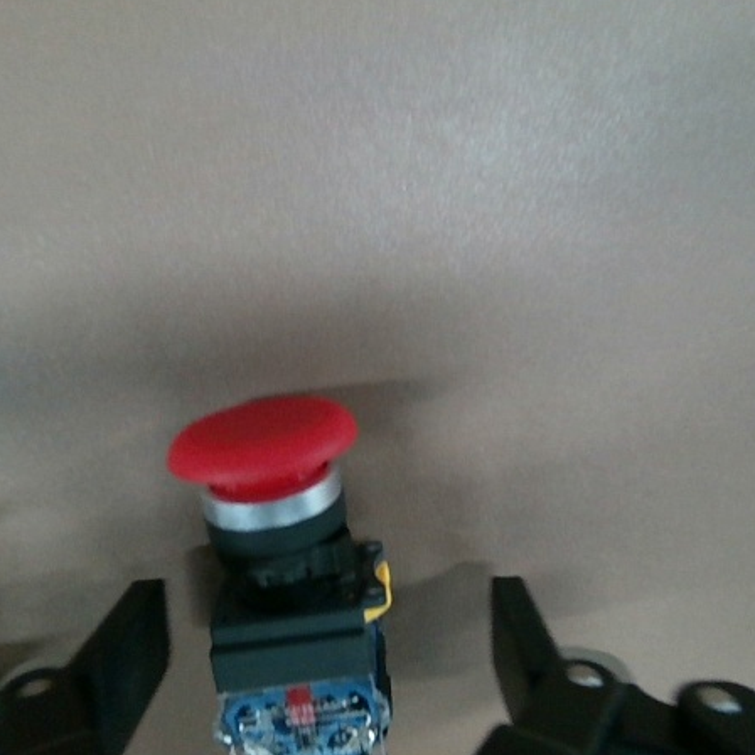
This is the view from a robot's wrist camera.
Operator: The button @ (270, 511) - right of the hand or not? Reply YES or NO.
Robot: NO.
